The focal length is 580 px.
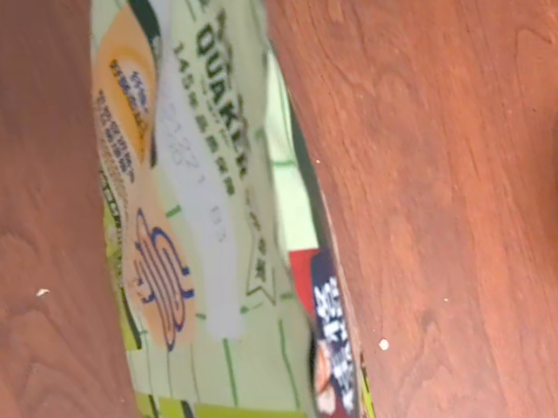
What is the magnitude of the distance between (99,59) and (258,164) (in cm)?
7.8

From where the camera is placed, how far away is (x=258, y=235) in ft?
0.291

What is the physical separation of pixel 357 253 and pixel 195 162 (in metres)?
0.202

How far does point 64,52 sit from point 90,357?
0.131 m

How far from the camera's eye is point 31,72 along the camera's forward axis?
28.6cm

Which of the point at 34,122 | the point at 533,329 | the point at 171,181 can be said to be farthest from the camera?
the point at 533,329

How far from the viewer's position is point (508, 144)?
0.314 metres

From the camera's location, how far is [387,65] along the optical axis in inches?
12.09

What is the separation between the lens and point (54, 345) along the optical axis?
0.280 metres

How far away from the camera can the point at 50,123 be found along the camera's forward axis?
28.5cm

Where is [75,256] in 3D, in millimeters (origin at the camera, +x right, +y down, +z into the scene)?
(-91, 22, 283)

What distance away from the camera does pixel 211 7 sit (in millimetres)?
93

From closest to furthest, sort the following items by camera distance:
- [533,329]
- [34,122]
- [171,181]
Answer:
[171,181]
[34,122]
[533,329]

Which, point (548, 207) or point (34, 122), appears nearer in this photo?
point (34, 122)

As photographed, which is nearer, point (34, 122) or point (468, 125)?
point (34, 122)

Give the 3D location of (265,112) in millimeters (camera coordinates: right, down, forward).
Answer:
(-1, -11, 79)

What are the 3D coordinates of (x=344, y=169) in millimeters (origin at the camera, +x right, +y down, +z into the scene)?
(35, -18, 302)

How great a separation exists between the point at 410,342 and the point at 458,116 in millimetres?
117

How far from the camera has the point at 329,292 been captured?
3.06 inches

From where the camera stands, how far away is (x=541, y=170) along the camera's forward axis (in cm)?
31.6

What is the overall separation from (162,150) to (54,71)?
0.189m

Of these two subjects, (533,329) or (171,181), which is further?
(533,329)

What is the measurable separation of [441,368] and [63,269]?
193 millimetres
